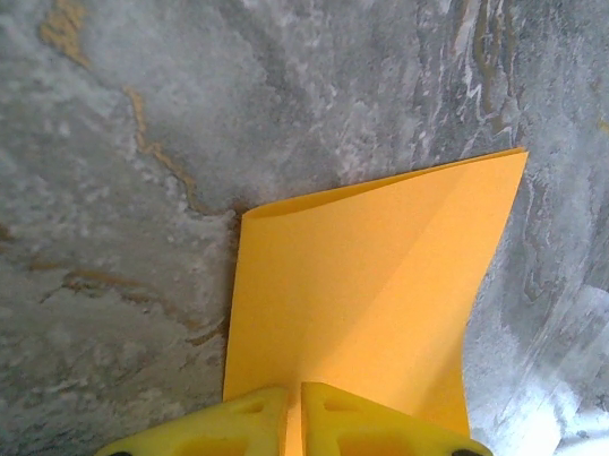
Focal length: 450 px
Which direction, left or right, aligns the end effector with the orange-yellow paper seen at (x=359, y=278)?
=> Confirmed: right.
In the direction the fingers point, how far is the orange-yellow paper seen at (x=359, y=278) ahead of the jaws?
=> Looks like 0.011 m.
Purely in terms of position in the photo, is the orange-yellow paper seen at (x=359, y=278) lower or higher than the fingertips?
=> The orange-yellow paper seen at (x=359, y=278) is higher in the photo.
